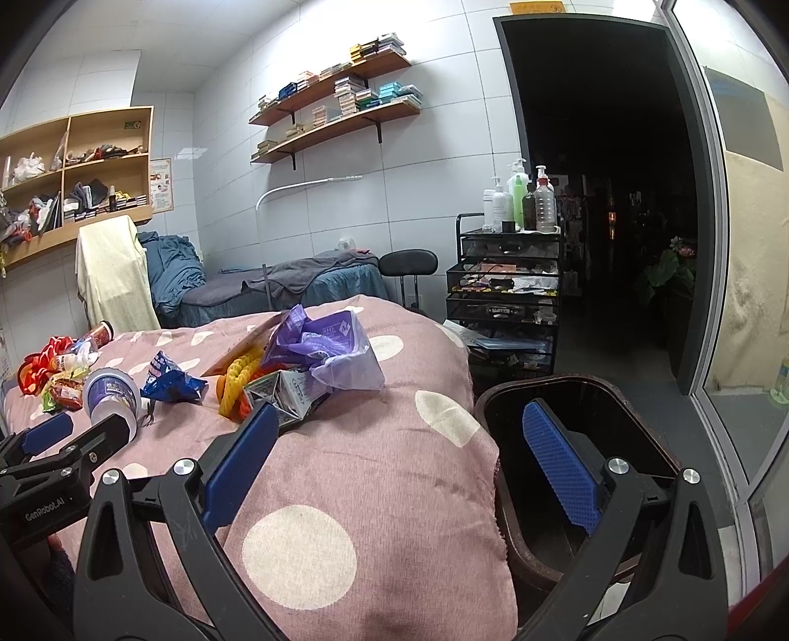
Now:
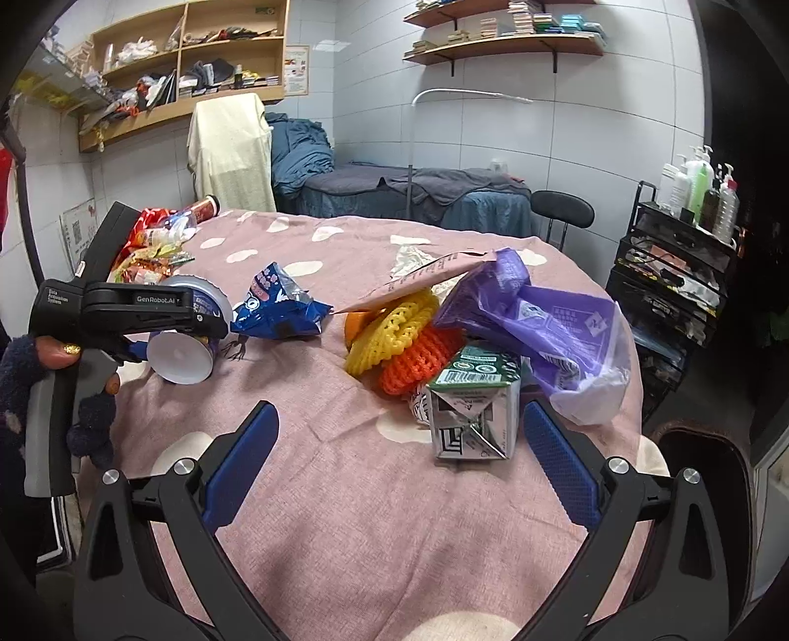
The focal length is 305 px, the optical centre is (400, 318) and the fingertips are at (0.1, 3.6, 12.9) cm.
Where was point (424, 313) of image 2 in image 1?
[255, 361]
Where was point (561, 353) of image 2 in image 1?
[317, 349]
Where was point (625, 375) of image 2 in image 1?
[365, 349]
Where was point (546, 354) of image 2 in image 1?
[310, 353]
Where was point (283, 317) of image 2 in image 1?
[172, 383]
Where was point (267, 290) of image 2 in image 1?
[159, 369]
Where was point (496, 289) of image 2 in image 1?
[287, 331]
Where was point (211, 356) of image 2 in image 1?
[133, 419]
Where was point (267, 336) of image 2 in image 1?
[164, 399]
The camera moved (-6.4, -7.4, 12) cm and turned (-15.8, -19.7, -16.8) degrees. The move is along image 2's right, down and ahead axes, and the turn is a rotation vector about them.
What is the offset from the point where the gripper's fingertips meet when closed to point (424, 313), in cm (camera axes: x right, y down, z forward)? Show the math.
Match in image 1: (255, 361)
Lens distortion: small
With the camera's turn undone = (255, 361) rotated by (15.8, 19.7, 16.8) degrees = (374, 251)
Disparity in y = 251 − 313 = -62 px
Pixels from centre = 251 − 318 = -67 px
Depth = (focal length × move down − pixels from centre × move ahead) / disparity = (305 × (-7.4) − (-67) × 12) / (-62) = (-2257 − (-804)) / (-62) = -1453 / (-62) = 23.4 cm
Right of the camera = (x − centre x) × depth / focal length = (424 − 400) × 23.4 / 305 = 1.8 cm
Down from the camera = (y − centre y) × depth / focal length = (313 − 318) × 23.4 / 305 = -0.4 cm
Offset = (right, down, depth) − fingertips = (1.8, -0.4, 23.4) − (0.1, 3.6, 12.9) = (1.7, -4.0, 10.5) cm
Between the fingers? no
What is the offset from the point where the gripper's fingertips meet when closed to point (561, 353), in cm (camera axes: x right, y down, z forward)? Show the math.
Match in image 1: (317, 349)
Lens distortion: too large to triangulate
Depth ≈ 14.9 cm
Right of the camera ≈ 8.8 cm
Down from the camera ≈ 1.9 cm
Offset = (right, down, depth) − fingertips = (8.8, 1.9, 14.9) − (0.1, 3.6, 12.9) = (8.7, -1.7, 2.0) cm
Between the fingers? no
